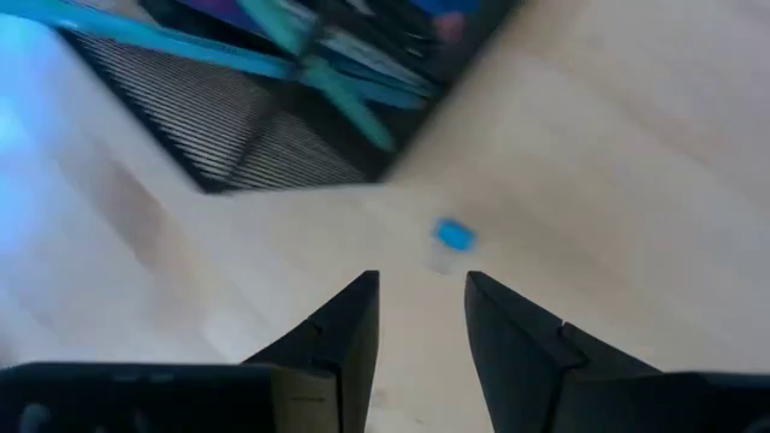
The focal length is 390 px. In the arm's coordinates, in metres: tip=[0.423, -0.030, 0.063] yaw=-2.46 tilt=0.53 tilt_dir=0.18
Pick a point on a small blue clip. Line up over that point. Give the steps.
Small blue clip: pixel (454, 236)
Going straight down, the gripper lands at: (480, 251)
Offset right in the image ≈ -0.011 m
Offset up in the image ≈ 0.006 m
Image right, in the arm's axes = (cos(yaw), sin(yaw)) = (cos(-2.46), sin(-2.46)) = (-0.777, -0.630)
Image up, in the arm's axes = (-sin(yaw), cos(yaw)) = (0.630, -0.777)
Move = offset right × image right + offset up × image up = -0.011 × (-0.777, -0.630) + 0.006 × (0.630, -0.777) = (0.012, 0.002) m
New position = tip + move = (0.423, -0.030) + (0.012, 0.002) = (0.435, -0.028) m
Length of the move = √(0.012² + 0.002²) = 0.012 m
Lined up before the move (within 0.02 m)? 0.012 < 0.02, so yes
